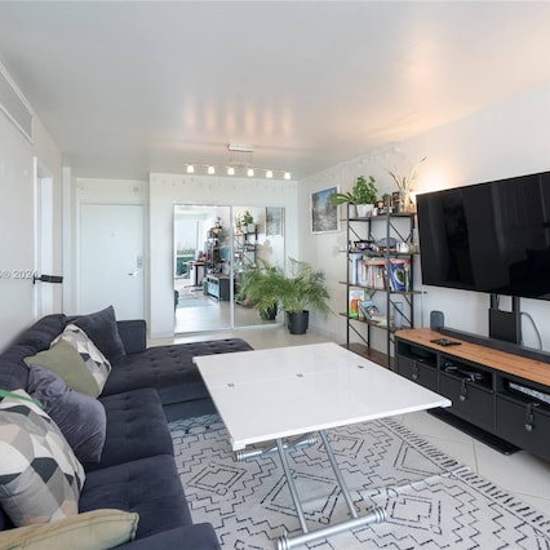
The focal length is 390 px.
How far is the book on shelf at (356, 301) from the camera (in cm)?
459.4
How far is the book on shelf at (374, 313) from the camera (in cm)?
436.3
